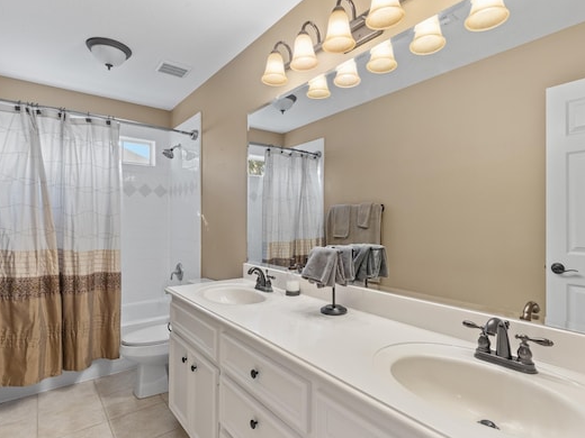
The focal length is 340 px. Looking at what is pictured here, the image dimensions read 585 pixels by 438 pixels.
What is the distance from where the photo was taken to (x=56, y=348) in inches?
93.9

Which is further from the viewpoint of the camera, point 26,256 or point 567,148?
point 26,256

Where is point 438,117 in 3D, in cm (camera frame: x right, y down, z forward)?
(54, -38, 126)

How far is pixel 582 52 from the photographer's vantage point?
93cm

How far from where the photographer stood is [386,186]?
144 cm

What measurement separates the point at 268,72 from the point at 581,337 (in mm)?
1720

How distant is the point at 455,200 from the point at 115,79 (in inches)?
111

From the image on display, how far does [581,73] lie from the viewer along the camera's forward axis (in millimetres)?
927

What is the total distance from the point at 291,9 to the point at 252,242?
4.61ft

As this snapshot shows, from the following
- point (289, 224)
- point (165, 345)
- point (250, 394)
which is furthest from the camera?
point (165, 345)

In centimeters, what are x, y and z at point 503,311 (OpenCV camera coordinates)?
(68, 30, 109)

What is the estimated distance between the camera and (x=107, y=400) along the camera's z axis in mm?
2333

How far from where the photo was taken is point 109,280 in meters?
2.60

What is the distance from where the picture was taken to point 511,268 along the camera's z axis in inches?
42.4

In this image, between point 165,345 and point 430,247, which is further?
point 165,345

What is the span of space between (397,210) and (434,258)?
24cm

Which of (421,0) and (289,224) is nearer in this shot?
(421,0)

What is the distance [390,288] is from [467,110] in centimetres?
73

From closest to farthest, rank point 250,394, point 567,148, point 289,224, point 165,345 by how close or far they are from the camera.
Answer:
point 567,148
point 250,394
point 289,224
point 165,345

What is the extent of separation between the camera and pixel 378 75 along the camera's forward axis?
148 cm

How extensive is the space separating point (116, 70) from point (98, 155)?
685 mm

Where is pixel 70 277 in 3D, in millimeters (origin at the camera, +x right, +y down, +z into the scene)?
(-1620, 431, 2445)

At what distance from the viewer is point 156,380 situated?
2.44 meters
